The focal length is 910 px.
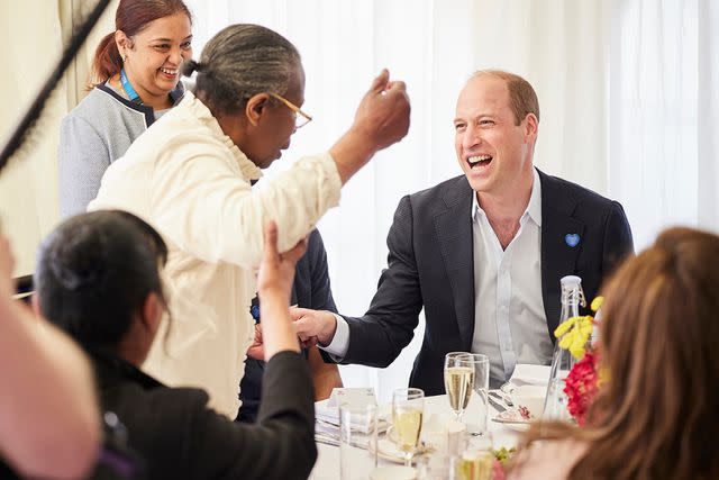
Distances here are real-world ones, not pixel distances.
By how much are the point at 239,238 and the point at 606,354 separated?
504mm

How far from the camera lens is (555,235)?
2.56 m

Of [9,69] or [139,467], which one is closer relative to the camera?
[139,467]

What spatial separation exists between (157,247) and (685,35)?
344 centimetres

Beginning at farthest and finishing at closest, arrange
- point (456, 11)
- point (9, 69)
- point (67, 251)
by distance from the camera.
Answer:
point (456, 11) → point (9, 69) → point (67, 251)

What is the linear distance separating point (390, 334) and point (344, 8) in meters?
1.65

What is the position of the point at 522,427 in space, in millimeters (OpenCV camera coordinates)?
(329, 377, 1832)

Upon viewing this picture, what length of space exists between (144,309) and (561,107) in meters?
3.21

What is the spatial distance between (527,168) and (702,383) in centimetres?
167

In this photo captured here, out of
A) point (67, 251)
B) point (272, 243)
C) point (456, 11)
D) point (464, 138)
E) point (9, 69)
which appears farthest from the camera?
point (456, 11)

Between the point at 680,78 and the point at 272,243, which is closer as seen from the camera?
the point at 272,243

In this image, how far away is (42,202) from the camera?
3336 millimetres

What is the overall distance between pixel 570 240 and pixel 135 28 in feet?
4.68

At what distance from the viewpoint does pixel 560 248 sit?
8.34ft

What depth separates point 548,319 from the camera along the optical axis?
8.11 feet

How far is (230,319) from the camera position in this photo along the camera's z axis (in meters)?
1.52

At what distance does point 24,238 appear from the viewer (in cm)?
330

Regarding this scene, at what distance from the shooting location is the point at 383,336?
2527 mm

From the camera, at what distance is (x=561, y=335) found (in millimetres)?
1626

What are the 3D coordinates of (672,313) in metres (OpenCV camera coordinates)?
(0.35, 0.08, 1.03)

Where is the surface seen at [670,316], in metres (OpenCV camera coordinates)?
(0.35, 0.09, 1.03)

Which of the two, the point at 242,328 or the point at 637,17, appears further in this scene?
the point at 637,17

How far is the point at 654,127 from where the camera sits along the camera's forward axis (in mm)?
4031
